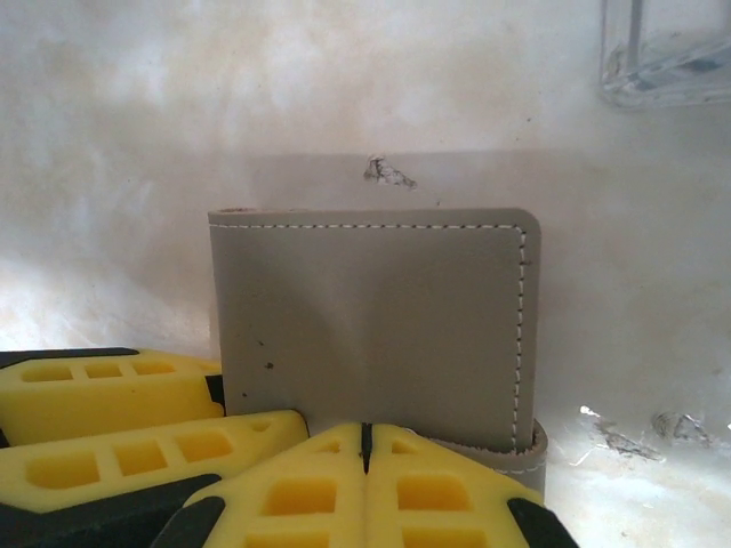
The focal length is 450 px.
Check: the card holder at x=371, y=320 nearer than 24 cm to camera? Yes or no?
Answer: Yes.
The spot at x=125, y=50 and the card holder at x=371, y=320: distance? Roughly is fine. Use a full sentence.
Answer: The card holder at x=371, y=320 lies at a distance from the spot at x=125, y=50 of about 10 cm.
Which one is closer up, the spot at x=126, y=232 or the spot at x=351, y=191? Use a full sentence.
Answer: In this photo, of the spot at x=126, y=232 and the spot at x=351, y=191, the one closer to the camera is the spot at x=351, y=191.
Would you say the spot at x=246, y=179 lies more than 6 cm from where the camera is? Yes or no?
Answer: Yes.
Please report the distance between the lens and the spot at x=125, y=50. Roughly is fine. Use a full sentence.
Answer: The estimated depth of the spot at x=125, y=50 from the camera is 12 cm.
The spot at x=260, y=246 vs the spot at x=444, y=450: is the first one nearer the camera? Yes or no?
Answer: No.
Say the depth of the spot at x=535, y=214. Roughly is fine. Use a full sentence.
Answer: The spot at x=535, y=214 sits 9 cm from the camera.
